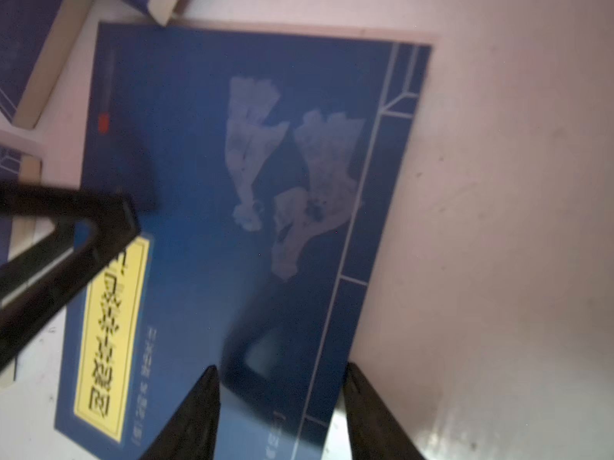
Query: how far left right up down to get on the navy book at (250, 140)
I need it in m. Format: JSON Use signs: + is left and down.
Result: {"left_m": 0.014, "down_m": -0.073}
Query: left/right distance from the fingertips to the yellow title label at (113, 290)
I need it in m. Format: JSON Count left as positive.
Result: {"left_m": 0.083}
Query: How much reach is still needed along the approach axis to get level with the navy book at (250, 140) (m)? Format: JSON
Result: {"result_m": 0.037}
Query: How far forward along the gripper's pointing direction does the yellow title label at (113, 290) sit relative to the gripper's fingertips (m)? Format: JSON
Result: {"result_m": 0.036}
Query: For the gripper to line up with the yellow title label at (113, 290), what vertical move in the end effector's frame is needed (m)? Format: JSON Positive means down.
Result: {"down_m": -0.009}
